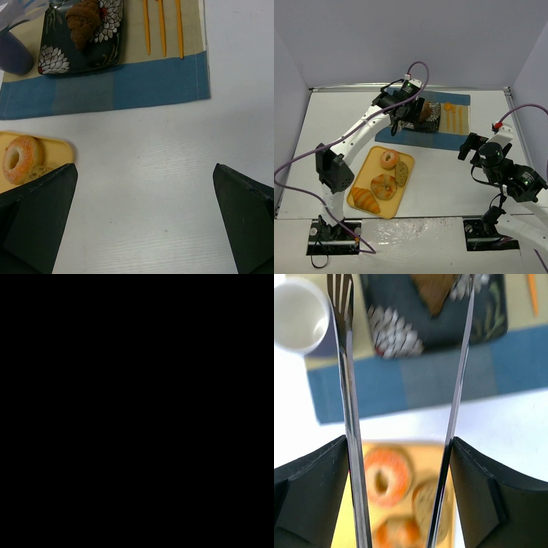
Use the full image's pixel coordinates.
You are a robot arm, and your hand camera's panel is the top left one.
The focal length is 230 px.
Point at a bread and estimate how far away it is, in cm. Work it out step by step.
Position in the image: (82, 21)
Edge pixels: (68, 26), (100, 21)
Apparent size = √((100 - 68)² + (26 - 21)²) = 32 px
Actual size ≈ 6.7 cm
Distance from the camera = focal length × actual size / apparent size = 230 × 6.7 / 32 = 48.2 cm
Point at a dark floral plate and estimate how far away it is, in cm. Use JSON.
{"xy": [102, 53], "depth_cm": 46.5}
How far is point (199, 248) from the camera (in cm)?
35.3
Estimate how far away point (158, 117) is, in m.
0.415
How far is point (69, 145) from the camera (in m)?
0.448
